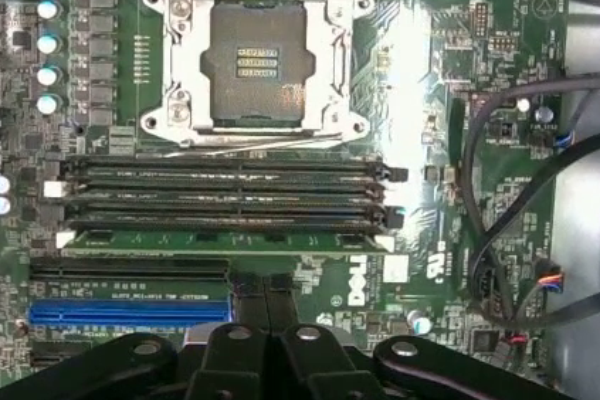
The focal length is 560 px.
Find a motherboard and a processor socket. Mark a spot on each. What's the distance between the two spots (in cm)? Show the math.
Motherboard: at (195, 78), depth ≈ 24.5 cm
Processor socket: at (258, 47), depth ≈ 25.0 cm
Gap in the image plane ≈ 3.1 cm
Depth gap = 25.0 − 24.5 = 0.5 cm
Distance = √(gap in the image plane² + depth gap²) = √(3.1² + 0.5²) = 3.1 cm
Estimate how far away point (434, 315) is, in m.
0.265
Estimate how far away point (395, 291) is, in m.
0.264
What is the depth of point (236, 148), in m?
0.253
